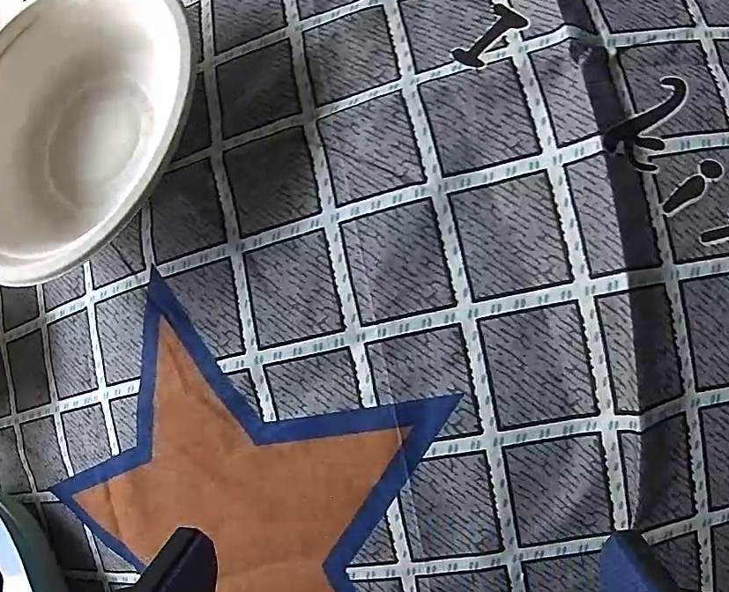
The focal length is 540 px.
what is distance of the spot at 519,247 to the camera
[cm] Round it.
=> Somewhere near 19 centimeters.
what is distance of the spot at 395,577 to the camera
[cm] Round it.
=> Somewhere near 20 centimeters.
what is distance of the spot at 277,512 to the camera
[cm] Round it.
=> Somewhere near 22 centimeters.
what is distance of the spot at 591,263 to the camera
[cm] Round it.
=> Somewhere near 18 centimeters.
